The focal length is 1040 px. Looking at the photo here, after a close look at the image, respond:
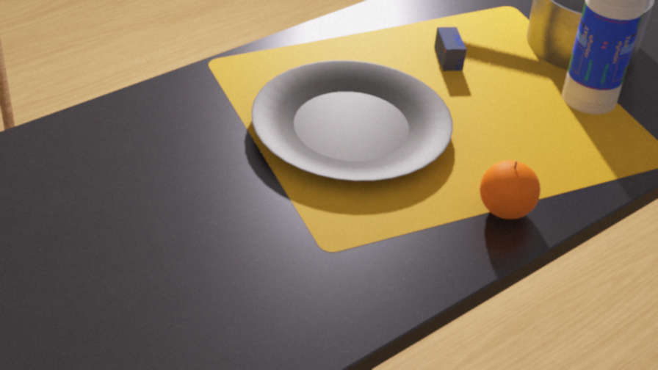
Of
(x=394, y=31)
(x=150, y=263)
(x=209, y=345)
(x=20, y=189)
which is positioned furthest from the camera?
(x=394, y=31)

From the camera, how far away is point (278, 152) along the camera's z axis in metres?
1.290

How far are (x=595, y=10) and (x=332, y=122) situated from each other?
370mm

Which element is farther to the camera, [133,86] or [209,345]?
[133,86]

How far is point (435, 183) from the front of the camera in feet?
4.237

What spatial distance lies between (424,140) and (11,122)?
1632 millimetres

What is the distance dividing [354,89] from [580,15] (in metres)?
0.334

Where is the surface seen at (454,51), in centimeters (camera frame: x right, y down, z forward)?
(17.7, -18.9, 146.7)

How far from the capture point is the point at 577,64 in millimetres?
1402

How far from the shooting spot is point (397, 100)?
141.1 centimetres

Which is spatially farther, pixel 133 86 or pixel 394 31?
pixel 394 31

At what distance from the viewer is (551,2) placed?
1.471 metres

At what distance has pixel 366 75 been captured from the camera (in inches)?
56.80

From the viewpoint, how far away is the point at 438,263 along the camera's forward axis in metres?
1.183

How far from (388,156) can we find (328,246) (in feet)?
0.604

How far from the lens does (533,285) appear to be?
2.472 m

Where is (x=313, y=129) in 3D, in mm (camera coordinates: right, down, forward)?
(-20, -72, 1354)

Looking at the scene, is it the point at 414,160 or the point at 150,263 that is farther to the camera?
the point at 414,160

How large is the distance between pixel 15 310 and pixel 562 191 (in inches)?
26.20

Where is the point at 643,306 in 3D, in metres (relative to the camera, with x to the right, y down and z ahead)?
(0.740, 0.286, 2.441)

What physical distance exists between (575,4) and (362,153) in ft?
1.676

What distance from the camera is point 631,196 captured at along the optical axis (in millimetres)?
1298

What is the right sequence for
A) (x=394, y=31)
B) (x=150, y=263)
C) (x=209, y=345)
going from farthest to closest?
(x=394, y=31), (x=150, y=263), (x=209, y=345)
